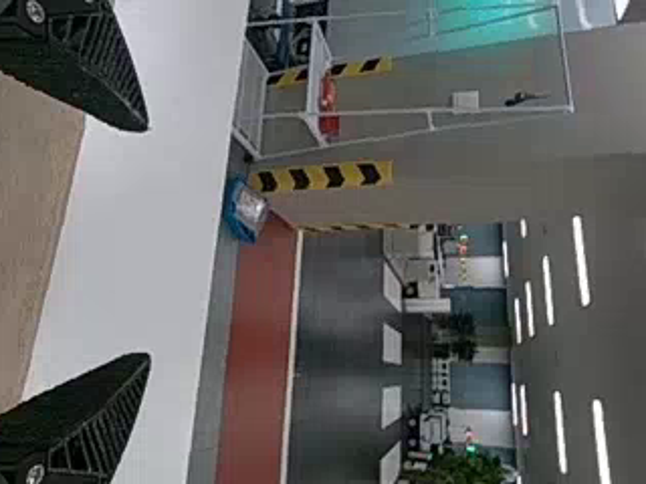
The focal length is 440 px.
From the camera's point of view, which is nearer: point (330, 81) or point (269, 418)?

Point (330, 81)

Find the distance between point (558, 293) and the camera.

7.3 m

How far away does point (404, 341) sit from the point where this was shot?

8.6 m

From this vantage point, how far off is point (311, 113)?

1.9 m

